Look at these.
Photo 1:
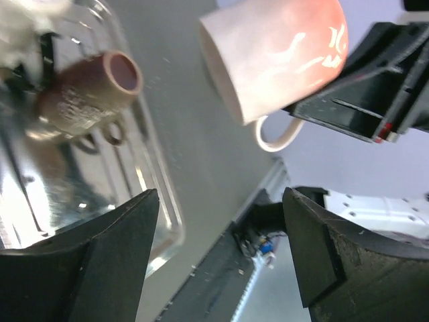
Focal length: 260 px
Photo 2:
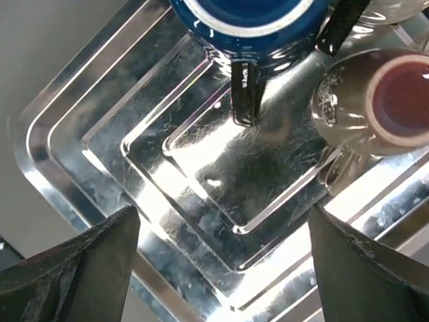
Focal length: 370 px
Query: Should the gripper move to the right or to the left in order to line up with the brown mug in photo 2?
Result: right
